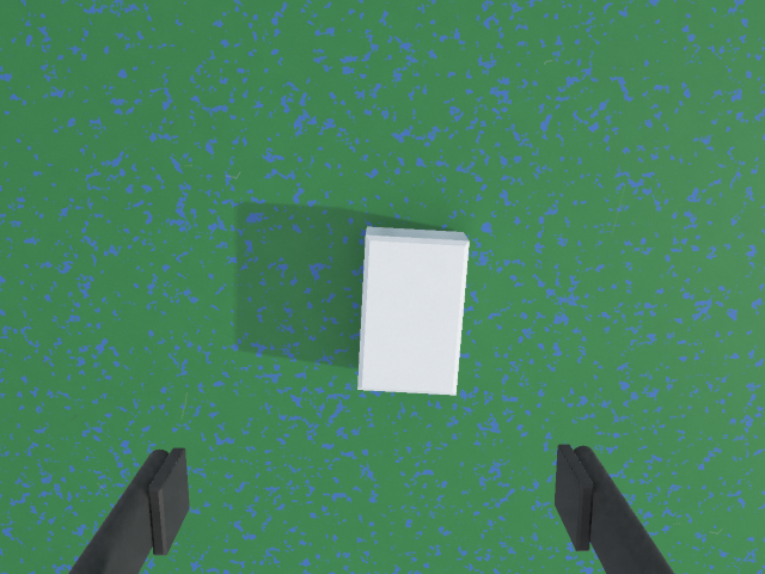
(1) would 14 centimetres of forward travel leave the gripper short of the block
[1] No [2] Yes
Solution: 1
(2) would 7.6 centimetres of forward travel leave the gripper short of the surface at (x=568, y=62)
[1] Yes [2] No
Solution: 1
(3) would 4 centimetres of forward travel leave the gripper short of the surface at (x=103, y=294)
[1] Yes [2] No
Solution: 1
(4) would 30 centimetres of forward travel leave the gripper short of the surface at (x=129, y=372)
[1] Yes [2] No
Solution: 2
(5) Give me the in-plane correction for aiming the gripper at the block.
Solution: right 1.2 centimetres, up 0.8 centimetres
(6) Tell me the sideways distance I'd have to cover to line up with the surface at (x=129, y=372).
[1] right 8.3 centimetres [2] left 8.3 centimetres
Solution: 2
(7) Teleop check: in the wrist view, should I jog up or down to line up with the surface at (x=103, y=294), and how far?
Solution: up 0.8 centimetres
